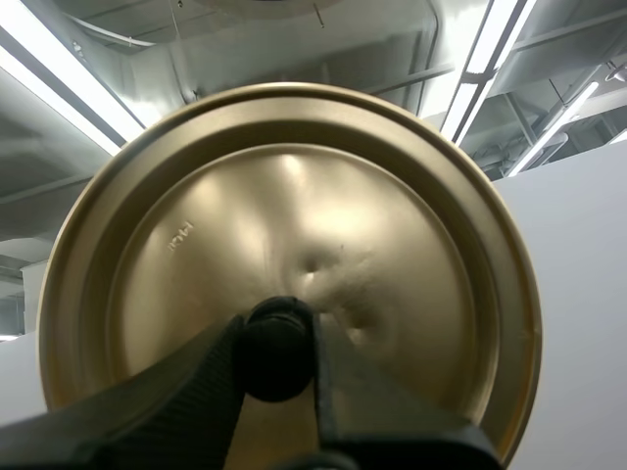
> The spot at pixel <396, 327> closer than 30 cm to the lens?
Yes.
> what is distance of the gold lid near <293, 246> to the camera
Somewhere near 15.2 cm.
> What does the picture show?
A round, gold-colored metal object with small dents is seen close up in front of a dark gripper, with ceiling lights and pipes in the background.
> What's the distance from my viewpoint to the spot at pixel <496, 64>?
Somewhere near 200.9 cm.
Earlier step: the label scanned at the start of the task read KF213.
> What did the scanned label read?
KF213
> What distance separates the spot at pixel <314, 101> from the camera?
Roughly 15.1 cm.
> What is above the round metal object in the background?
A ceiling with lights and pipes
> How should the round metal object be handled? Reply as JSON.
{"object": "round gold metal object", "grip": "hold firmly by the rim", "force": "moderate", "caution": "avoid denting the thin-looking metal"}
